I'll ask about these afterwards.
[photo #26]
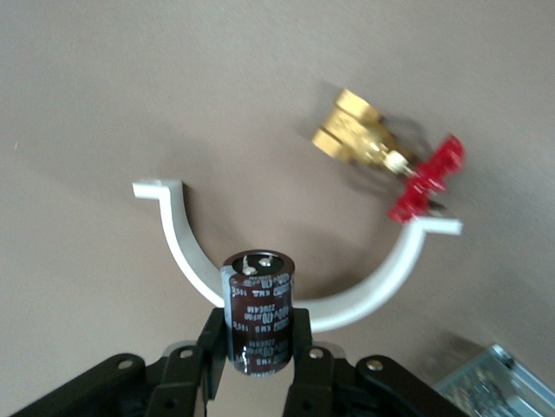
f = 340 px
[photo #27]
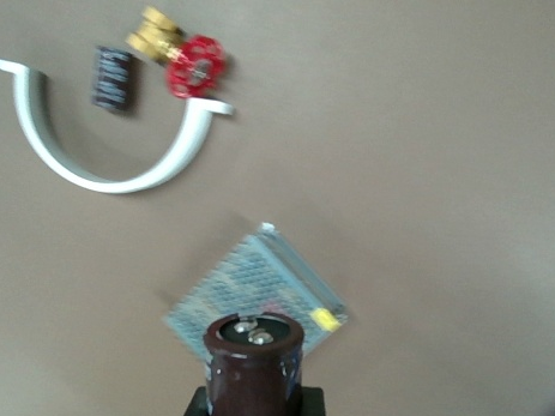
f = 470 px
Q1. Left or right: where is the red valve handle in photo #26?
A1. right

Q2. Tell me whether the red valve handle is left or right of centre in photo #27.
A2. left

